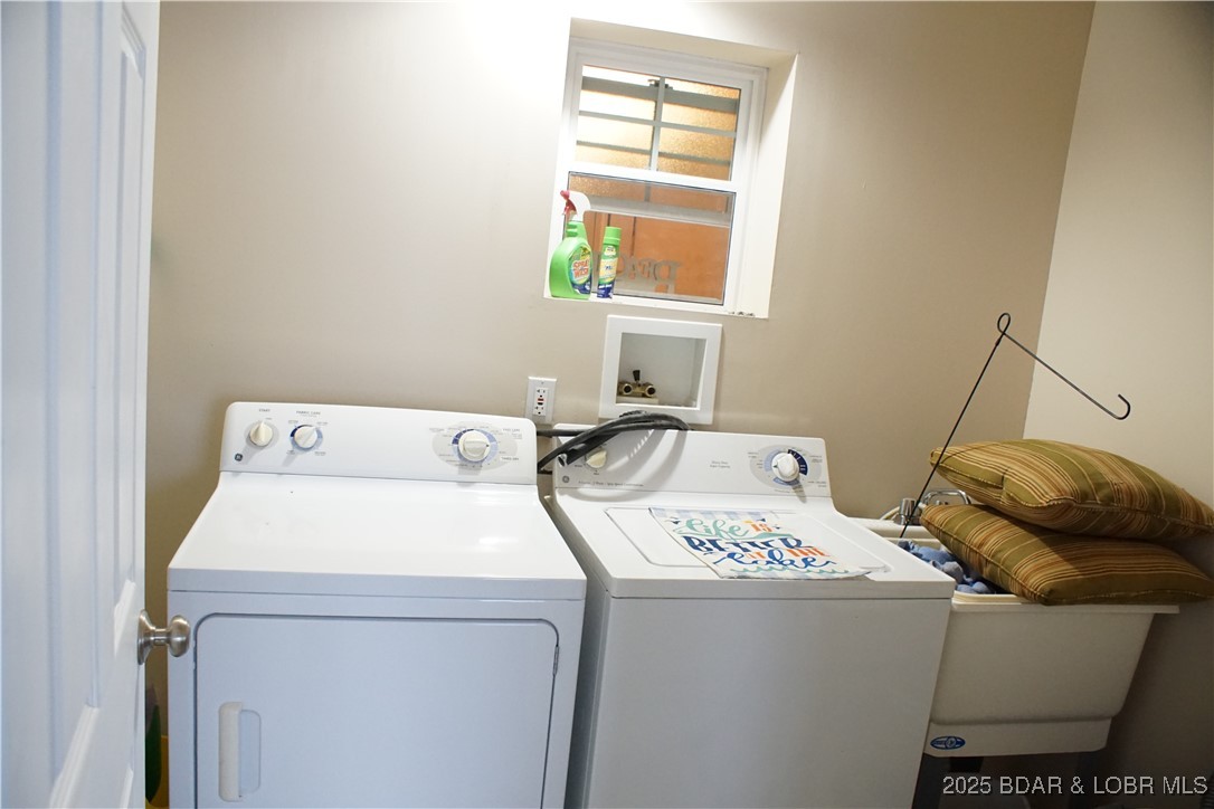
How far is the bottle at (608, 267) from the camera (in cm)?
237.6
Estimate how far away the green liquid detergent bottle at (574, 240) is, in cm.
230.8
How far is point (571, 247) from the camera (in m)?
2.275
